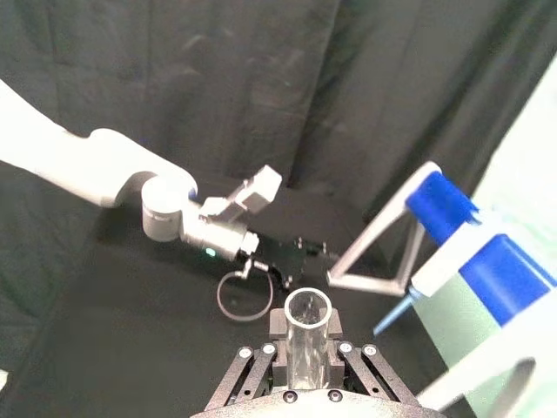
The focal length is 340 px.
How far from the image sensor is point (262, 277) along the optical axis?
2.018 feet

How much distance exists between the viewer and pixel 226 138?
2.784 feet

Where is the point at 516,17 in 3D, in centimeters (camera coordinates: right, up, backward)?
(51.2, 41.2, -73.0)

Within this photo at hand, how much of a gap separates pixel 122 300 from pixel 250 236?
0.676 ft

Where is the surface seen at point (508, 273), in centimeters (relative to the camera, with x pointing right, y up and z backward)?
(25.1, -6.9, -36.9)

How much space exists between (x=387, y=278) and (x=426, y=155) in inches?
14.38

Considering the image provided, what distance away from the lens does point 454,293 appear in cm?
92.5

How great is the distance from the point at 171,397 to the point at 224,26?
0.678 m

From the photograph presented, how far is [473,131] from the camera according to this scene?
0.835m

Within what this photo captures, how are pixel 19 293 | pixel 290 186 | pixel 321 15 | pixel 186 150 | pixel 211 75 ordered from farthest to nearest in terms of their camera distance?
pixel 19 293 > pixel 290 186 > pixel 186 150 > pixel 211 75 > pixel 321 15

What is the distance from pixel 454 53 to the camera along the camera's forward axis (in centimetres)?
77.0

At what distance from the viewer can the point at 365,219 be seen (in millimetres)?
990

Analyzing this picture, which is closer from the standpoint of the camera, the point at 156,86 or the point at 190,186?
the point at 190,186

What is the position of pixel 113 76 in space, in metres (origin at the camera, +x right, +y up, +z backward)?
(-0.367, 0.298, -0.760)

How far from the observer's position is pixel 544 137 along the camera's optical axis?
29.90 inches

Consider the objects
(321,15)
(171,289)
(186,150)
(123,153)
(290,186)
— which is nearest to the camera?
(123,153)

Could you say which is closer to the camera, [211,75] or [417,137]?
[211,75]

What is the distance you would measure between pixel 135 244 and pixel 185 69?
40.6 cm

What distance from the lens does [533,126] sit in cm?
78.4

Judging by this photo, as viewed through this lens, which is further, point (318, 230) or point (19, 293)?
point (19, 293)

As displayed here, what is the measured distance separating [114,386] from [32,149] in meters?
0.313

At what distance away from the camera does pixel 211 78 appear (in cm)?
76.6

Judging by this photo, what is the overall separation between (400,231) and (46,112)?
97.4cm
